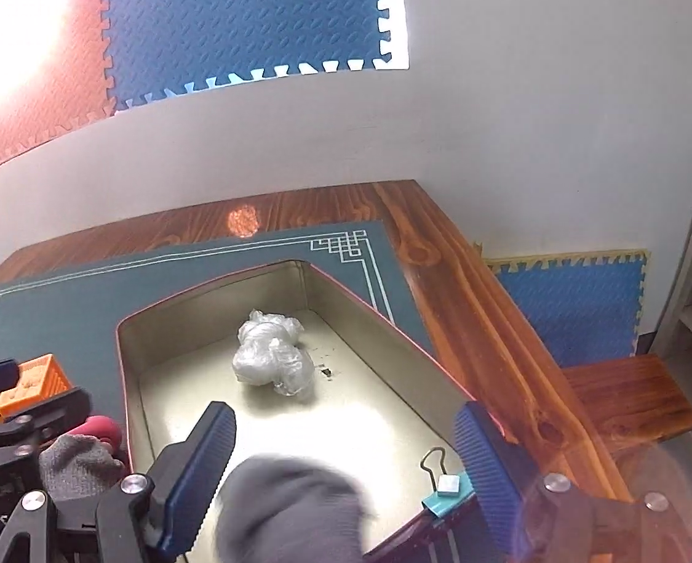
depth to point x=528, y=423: 23 centimetres
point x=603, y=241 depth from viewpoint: 81 centimetres
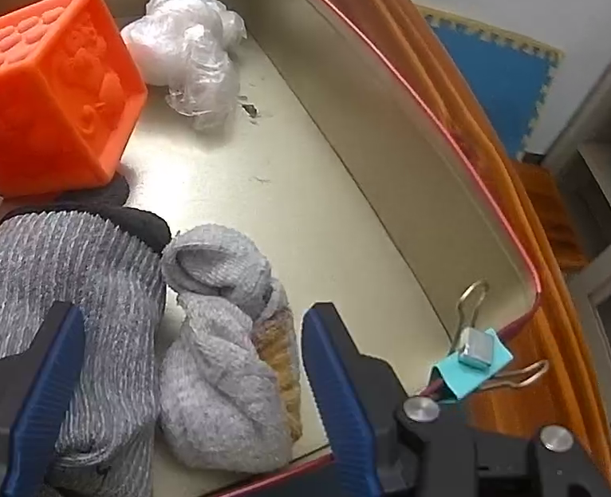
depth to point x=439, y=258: 19 centimetres
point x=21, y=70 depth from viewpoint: 11 centimetres
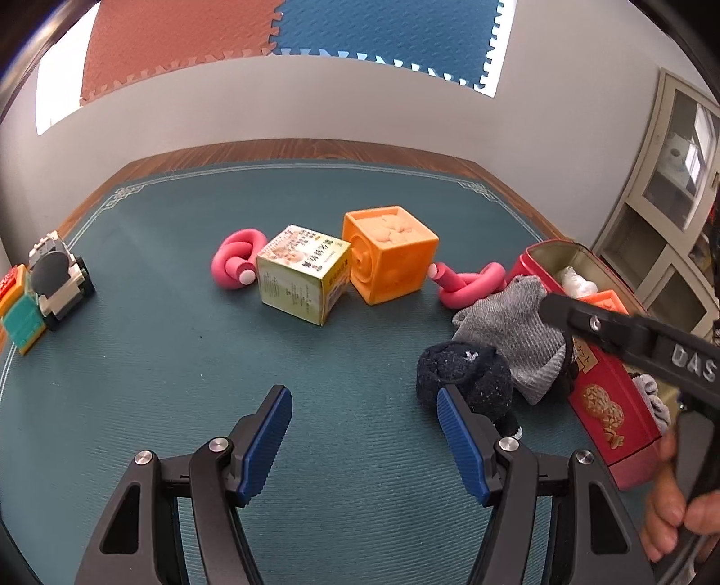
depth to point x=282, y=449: 13 centimetres
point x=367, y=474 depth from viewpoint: 13 centimetres
